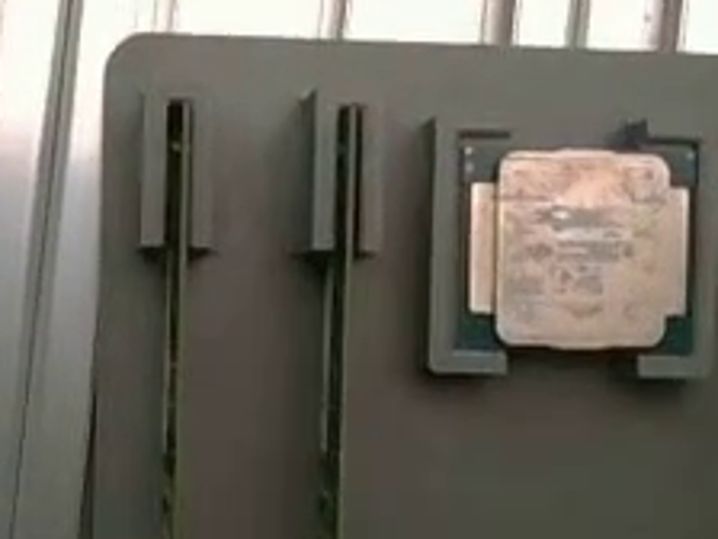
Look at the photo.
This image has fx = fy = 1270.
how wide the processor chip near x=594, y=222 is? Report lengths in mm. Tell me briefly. The true width of the processor chip near x=594, y=222 is 43 millimeters.
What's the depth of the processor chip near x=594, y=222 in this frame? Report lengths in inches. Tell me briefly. The z-distance from the camera to the processor chip near x=594, y=222 is 10.9 inches.
